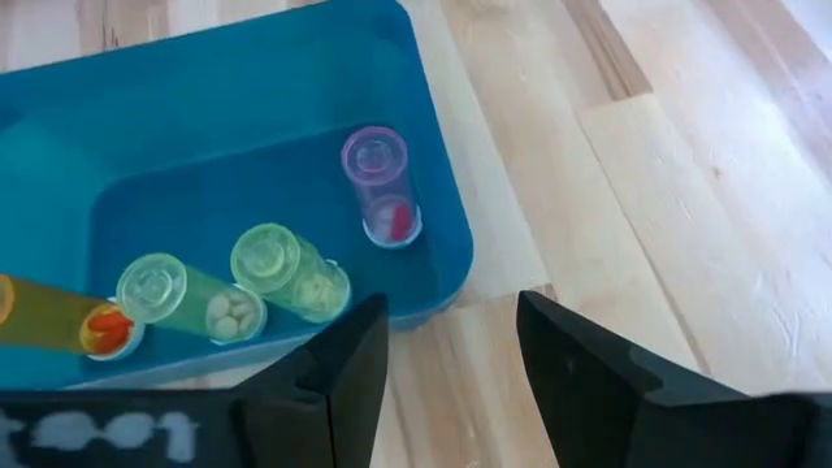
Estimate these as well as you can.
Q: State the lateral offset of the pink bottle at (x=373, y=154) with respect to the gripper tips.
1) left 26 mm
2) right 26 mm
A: 1
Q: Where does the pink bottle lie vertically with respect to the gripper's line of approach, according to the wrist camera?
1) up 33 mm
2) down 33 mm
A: 1
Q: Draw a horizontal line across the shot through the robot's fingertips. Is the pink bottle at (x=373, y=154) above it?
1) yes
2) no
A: 1
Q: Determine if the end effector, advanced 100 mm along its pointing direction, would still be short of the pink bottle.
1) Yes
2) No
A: 2
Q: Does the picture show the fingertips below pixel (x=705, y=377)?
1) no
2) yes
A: 1
